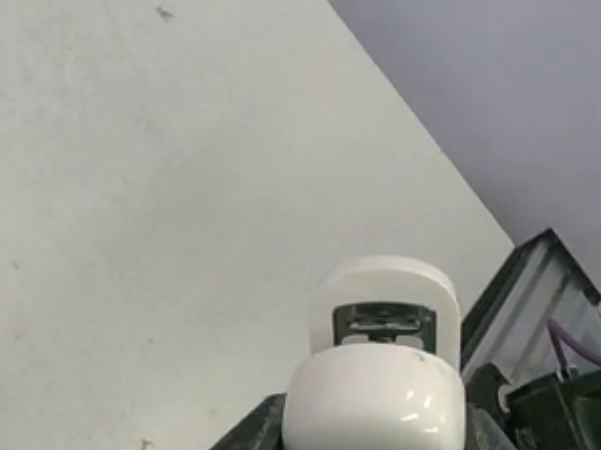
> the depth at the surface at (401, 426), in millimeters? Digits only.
108
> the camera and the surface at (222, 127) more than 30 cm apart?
Yes
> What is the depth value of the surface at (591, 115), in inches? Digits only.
27.2
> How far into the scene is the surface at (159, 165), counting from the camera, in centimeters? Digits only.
52.1
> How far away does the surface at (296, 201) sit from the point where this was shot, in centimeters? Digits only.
58.0
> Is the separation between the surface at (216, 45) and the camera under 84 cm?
Yes
